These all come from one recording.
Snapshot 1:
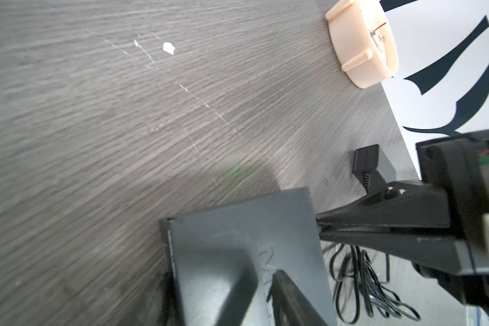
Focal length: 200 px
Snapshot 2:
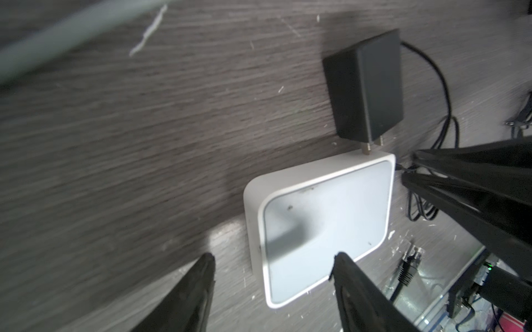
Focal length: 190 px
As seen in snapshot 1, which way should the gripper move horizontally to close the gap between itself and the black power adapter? right
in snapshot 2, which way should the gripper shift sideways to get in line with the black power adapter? right
